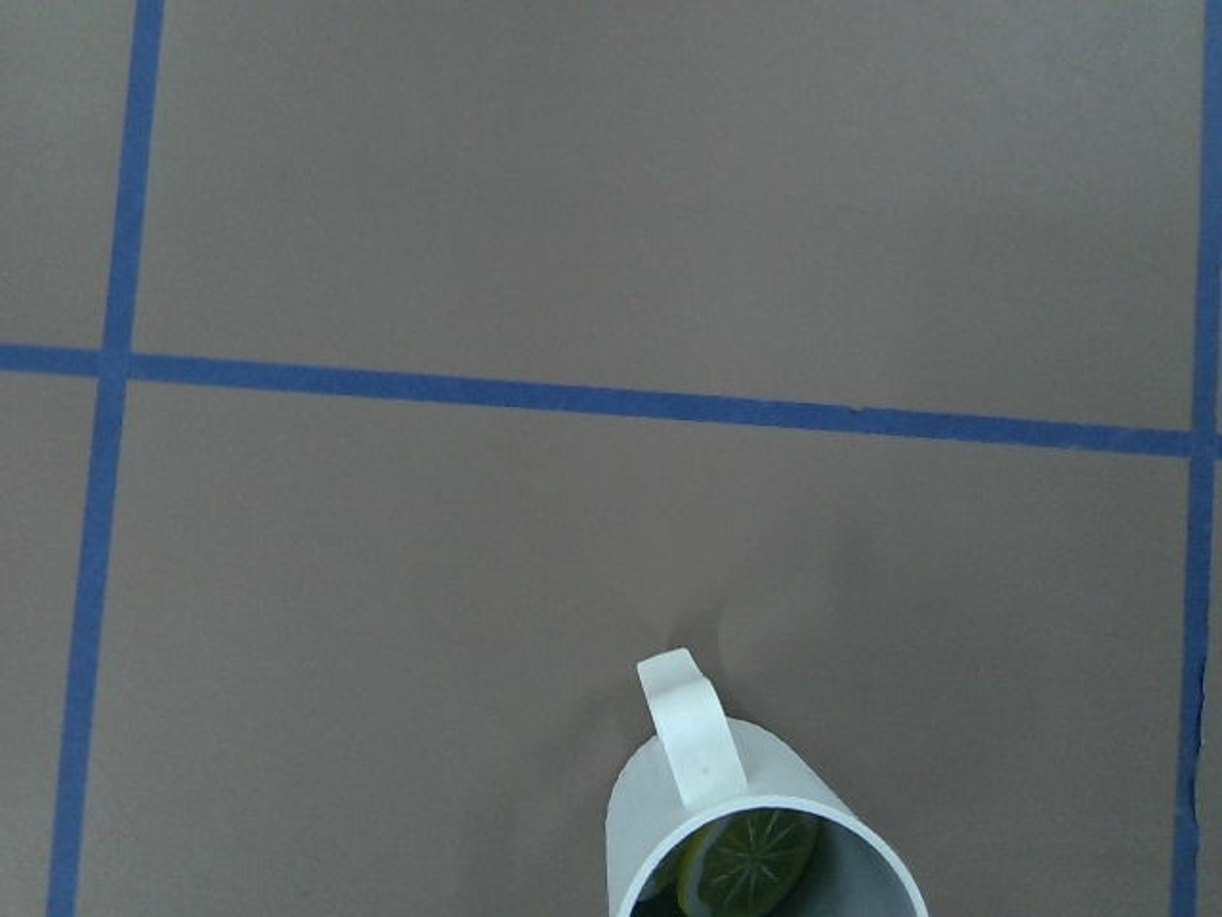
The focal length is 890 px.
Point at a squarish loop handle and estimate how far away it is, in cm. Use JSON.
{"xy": [684, 707], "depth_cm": 23.8}
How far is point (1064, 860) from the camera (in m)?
0.323
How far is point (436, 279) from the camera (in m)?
0.321
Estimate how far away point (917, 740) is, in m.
0.322
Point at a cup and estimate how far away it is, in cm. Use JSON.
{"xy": [711, 765], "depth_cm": 23.5}
